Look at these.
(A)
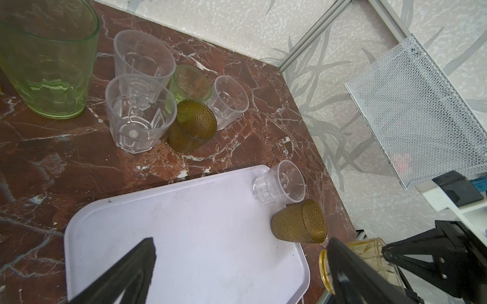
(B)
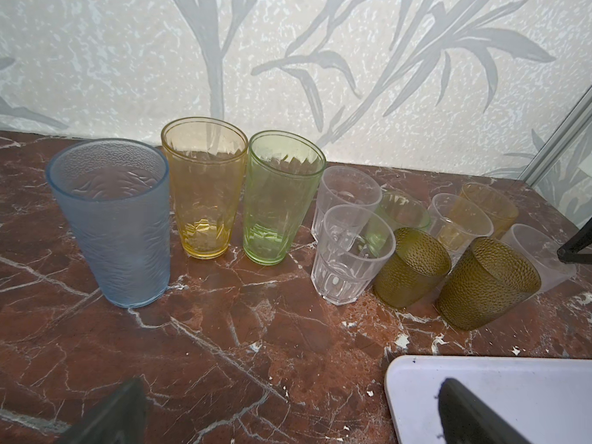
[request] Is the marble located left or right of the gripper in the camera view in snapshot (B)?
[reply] left
